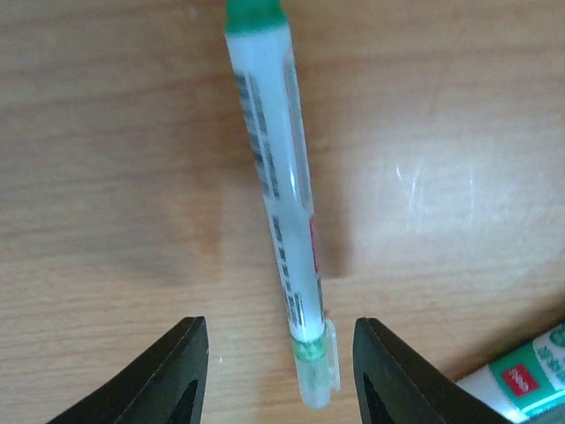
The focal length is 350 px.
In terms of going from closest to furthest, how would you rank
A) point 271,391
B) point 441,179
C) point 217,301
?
1. point 441,179
2. point 217,301
3. point 271,391

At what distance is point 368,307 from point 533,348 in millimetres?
62

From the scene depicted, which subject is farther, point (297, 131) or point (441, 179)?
point (441, 179)

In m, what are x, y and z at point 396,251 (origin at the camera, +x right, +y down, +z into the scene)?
(0.034, 0.011, 0.101)

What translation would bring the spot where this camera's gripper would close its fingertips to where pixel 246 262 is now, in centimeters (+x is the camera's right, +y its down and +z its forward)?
(-1.0, -2.0, 0.6)

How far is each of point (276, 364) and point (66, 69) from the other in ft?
0.372

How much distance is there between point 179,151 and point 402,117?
5.2 centimetres

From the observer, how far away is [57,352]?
12.1 cm

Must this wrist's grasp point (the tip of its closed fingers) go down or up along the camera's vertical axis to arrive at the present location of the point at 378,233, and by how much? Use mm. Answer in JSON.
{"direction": "up", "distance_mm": 29}

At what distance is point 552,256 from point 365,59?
8.6 cm

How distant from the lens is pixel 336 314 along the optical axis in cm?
11.5

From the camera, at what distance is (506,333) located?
125 millimetres

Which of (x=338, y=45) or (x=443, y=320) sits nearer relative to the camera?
(x=338, y=45)

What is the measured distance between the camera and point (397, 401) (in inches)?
2.44

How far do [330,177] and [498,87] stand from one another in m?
0.042

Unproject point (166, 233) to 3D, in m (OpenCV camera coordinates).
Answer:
(-0.031, 0.005, 0.094)

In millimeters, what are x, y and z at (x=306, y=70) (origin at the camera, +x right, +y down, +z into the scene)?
(6, -30, 72)

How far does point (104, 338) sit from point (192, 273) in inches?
1.79

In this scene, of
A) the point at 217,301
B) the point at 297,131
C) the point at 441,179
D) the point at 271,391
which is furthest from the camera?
the point at 271,391

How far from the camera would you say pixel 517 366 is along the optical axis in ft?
0.394

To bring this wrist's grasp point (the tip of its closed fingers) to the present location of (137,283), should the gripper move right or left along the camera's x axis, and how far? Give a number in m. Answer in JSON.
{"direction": "left", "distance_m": 0.044}

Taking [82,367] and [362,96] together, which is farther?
[82,367]

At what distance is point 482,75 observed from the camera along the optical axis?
74 mm

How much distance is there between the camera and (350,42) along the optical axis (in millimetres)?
69

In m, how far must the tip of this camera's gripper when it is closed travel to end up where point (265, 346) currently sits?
0.032

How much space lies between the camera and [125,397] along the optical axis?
5.5cm

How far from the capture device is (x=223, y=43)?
0.225 feet
